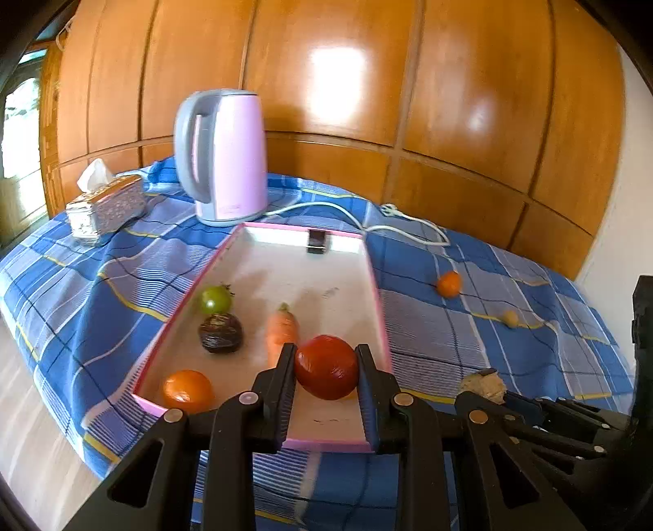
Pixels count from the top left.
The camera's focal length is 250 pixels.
Q1. What's the difference between how far the point at (444, 282) is and how far the point at (370, 478) is from the camera? (Unit: m) Leave out the unit.
A1. 0.196

Q2. Estimate the camera's range to the point at (231, 360). (Unit: m) Leave out the unit.
A2. 0.198

Q3. Guess how far the point at (158, 263) is from the lens. (Unit: m) Leave out the unit.
A3. 0.295

Q4. What depth does the camera see the point at (269, 347) at? (Unit: m) Leave out the unit.
A4. 0.191

Q5. Checking: how far is the point at (444, 282) from the point at (269, 347)? (Unit: m) Leave out the unit.
A5. 0.256

Q6. what depth is the point at (212, 391) at
(Unit: m) Leave out the unit.
A6. 0.155

Q7. Could you estimate how far the point at (322, 387) is from the camera? (Unit: m) Leave out the unit.
A7. 0.097

